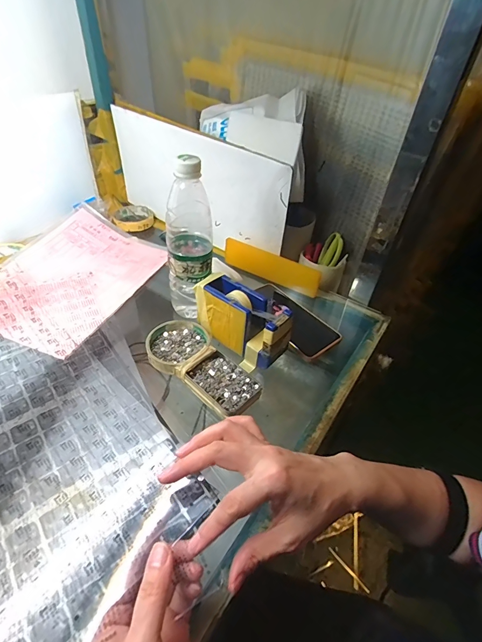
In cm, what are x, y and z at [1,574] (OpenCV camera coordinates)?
(-19.4, 20.5, 27.8)

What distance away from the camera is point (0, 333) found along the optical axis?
0.482m

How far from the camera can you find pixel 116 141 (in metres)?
0.727

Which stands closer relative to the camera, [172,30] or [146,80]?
[172,30]

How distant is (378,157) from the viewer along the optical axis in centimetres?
53.4

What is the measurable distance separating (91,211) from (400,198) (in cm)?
57.0

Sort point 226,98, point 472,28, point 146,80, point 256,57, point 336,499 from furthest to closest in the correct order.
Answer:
point 146,80 → point 226,98 → point 256,57 → point 472,28 → point 336,499

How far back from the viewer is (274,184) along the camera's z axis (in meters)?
0.537

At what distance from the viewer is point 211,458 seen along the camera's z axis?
27.4cm

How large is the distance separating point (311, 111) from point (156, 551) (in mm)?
656

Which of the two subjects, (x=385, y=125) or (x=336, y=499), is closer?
(x=336, y=499)

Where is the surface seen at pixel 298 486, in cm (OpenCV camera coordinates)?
(4.4, 12.8, 26.2)

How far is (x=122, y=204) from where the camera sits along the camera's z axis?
32.10 inches

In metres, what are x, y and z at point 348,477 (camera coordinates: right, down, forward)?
(0.091, 0.132, 0.287)

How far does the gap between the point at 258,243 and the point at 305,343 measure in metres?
0.230

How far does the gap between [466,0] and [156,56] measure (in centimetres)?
66.4

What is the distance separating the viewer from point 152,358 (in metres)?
0.442

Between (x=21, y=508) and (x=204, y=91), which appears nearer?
(x=21, y=508)

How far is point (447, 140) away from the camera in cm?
46.2

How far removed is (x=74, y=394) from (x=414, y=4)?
0.654 m

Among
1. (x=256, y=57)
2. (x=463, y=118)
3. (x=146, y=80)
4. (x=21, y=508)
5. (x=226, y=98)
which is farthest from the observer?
(x=146, y=80)

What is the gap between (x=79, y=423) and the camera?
384 mm

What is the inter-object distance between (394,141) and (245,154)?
225 millimetres
